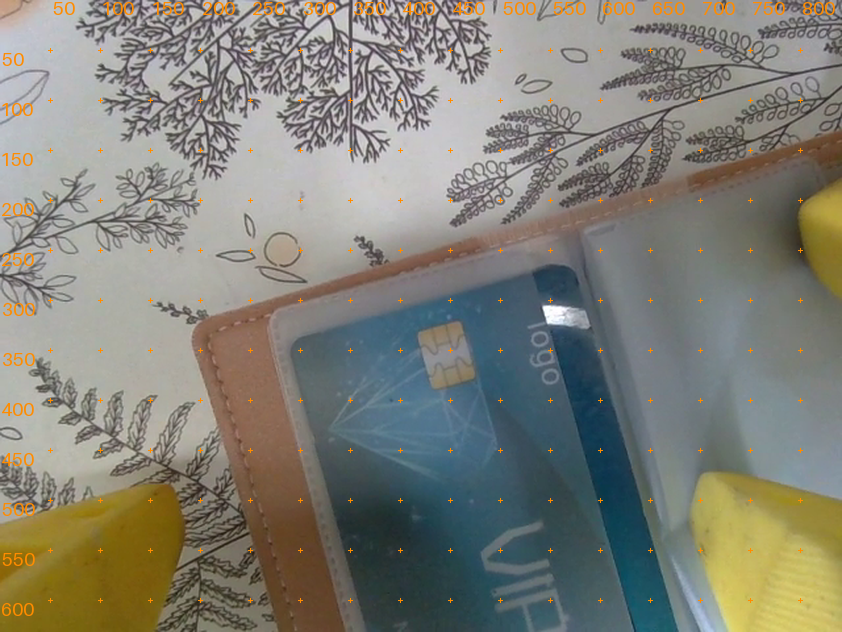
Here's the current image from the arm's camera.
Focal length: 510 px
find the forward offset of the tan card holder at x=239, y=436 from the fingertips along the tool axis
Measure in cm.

1.2 centimetres.

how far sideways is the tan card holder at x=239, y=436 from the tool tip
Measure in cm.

3.9 centimetres left.

